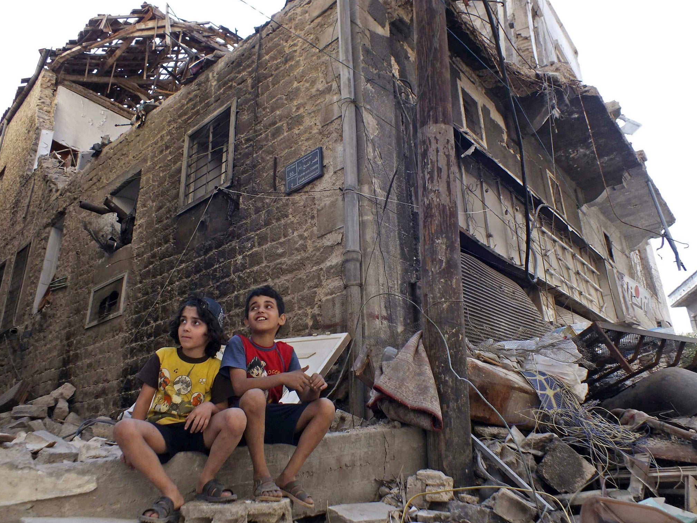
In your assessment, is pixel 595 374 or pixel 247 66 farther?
pixel 247 66

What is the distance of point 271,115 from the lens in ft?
20.5

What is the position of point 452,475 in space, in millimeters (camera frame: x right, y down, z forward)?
(681, 1398, 3278)

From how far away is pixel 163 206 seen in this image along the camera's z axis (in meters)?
7.59

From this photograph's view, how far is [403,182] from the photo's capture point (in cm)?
559

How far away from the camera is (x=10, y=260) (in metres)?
11.6

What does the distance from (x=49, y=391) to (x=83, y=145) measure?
27.7ft

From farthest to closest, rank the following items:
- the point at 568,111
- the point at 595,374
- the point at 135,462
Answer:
the point at 568,111 > the point at 595,374 > the point at 135,462

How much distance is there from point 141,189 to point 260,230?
3.46m

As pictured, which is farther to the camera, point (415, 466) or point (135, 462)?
point (415, 466)

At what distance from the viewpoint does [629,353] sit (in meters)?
5.24

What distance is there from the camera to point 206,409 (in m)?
2.42

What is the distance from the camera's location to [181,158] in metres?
7.55

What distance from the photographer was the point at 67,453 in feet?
8.36

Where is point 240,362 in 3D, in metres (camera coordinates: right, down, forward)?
(-0.58, 0.54, 2.68)

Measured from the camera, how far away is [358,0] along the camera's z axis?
5.87 meters

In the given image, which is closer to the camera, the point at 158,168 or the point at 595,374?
the point at 595,374

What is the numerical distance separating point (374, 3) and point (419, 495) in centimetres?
546

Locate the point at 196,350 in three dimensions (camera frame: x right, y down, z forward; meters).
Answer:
(-0.84, 0.49, 2.78)

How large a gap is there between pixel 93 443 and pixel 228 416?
0.96 meters

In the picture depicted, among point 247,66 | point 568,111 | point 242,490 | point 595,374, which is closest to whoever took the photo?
point 242,490

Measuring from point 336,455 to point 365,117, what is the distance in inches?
139

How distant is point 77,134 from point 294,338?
12.5m
